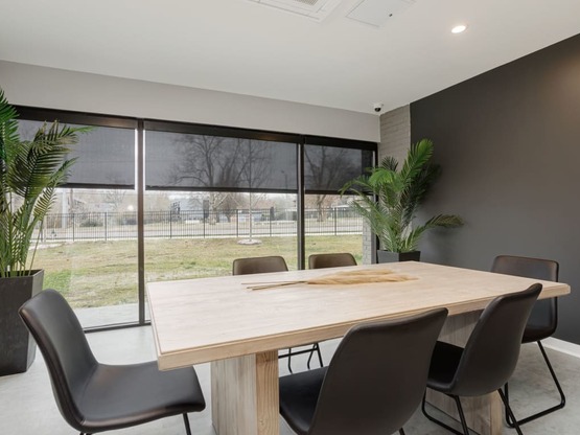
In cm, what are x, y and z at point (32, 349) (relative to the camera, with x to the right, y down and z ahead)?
(-209, 107, 268)

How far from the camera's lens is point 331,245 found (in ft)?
15.9

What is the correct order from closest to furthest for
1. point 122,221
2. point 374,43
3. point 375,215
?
point 374,43 → point 122,221 → point 375,215

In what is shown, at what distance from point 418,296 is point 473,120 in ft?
9.66

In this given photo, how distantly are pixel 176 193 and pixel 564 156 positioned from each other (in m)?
3.81

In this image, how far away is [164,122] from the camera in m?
3.72

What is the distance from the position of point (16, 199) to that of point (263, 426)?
131 inches

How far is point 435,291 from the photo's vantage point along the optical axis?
174 centimetres

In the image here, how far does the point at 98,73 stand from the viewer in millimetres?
3383

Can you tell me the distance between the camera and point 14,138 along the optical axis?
2507 millimetres

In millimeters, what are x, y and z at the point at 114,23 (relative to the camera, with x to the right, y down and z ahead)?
(-1333, -1470, 2525)

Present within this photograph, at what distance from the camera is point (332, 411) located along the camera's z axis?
3.44ft

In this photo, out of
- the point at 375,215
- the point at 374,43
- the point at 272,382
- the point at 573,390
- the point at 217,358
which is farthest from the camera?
the point at 375,215

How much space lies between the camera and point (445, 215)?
408 centimetres

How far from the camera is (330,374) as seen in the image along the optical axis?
1005mm

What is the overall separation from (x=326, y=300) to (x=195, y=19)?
2.27m

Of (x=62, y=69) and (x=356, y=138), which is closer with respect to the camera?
(x=62, y=69)

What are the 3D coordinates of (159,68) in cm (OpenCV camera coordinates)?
(-129, -147, 329)

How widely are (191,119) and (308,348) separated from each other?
9.00 feet

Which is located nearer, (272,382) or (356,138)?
(272,382)

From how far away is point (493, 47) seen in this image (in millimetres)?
3063

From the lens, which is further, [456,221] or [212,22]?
[456,221]

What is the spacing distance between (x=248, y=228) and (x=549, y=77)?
3.41 meters
